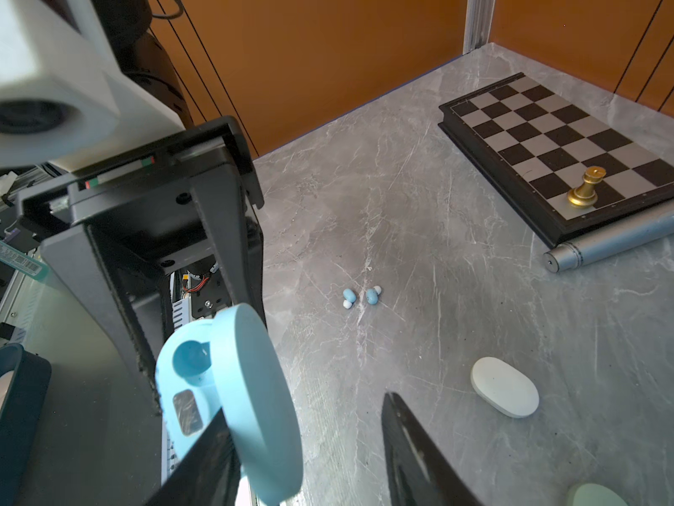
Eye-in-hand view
Of the two, the shut white oval case at [505, 386] and the point at [640, 148], which is closest to the camera?
the shut white oval case at [505, 386]
Of the two, the point at [250, 187] and the point at [536, 144], which is closest to the camera?
the point at [250, 187]
Of the two, the point at [475, 380] and the point at [70, 463], which is closest to the camera?
the point at [475, 380]
What's the 3D distance the point at [536, 144] to the shut white oval case at [505, 386]? In cm, please.
33.8 centimeters
Depth reading at the point at [41, 450]? In cm, please.
39.7 centimeters
What is the Euclidean distance between the point at [475, 380] and the point at [250, 187]? In cm, please.
29.6 centimeters
what is distance of the point at [414, 270] to the camera
In cm, please.
42.3 centimeters
